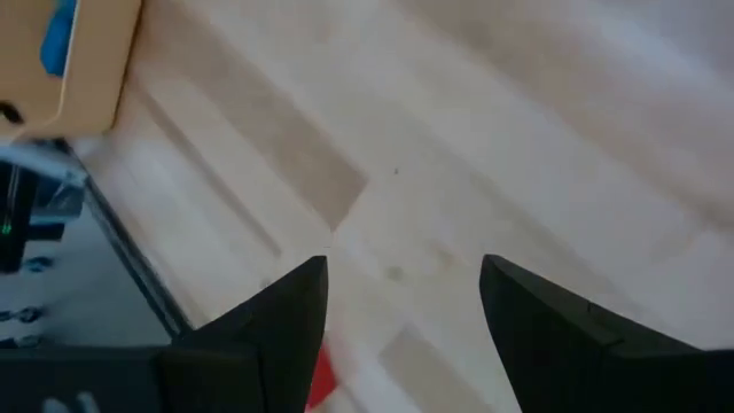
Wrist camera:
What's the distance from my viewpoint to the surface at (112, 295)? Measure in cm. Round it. About 225 cm.
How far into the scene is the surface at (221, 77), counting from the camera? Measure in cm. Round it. The depth is 29 cm.
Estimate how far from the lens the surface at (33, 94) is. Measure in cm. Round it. 38 cm from the camera.
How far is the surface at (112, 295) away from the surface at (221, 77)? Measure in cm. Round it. It comes to 252 cm.
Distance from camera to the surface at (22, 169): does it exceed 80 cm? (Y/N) N
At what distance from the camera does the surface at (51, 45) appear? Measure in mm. It's 355 mm away.
